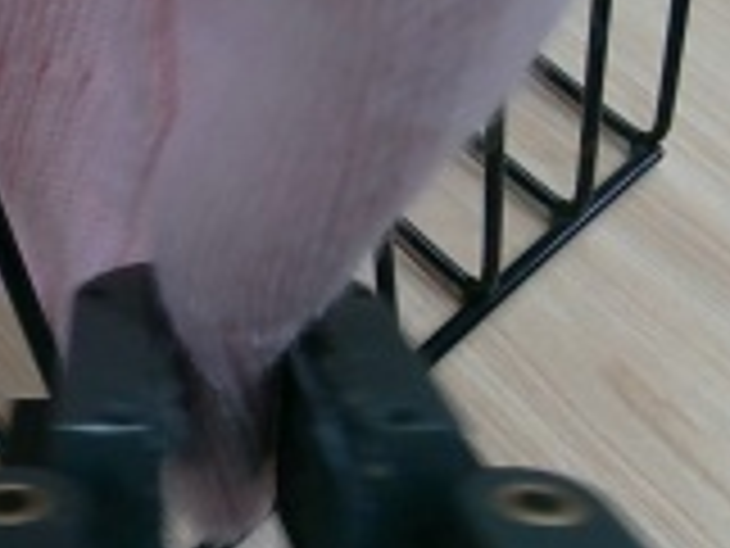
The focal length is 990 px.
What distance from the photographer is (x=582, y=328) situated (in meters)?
0.220

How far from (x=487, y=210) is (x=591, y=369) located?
0.126 feet

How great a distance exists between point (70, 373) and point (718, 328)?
0.178 m

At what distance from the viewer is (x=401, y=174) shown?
0.277 feet

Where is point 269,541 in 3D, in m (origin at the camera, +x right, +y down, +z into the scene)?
(-0.017, 0.048, 0.177)

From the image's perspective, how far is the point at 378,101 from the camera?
8.0cm

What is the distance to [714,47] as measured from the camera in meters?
0.275

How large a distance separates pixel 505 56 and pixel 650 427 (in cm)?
14.7

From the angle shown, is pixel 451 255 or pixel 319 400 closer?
pixel 319 400

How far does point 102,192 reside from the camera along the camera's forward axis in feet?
0.399

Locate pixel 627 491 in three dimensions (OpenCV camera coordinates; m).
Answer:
(0.048, 0.042, 0.204)

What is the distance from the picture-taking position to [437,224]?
0.728ft

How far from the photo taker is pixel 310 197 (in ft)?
0.277

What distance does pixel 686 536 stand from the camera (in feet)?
0.666

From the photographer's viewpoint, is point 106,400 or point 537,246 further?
point 537,246

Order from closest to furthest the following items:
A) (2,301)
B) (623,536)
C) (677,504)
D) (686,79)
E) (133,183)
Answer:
(623,536)
(133,183)
(2,301)
(677,504)
(686,79)

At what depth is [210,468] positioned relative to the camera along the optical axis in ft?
0.310

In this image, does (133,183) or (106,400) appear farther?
(133,183)

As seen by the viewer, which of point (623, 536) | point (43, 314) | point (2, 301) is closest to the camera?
point (623, 536)

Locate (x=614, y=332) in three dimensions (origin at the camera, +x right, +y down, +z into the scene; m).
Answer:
(0.050, 0.012, 0.222)

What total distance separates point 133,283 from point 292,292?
0.79 inches

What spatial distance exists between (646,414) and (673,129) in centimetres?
7.7

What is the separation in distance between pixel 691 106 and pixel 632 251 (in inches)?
1.96
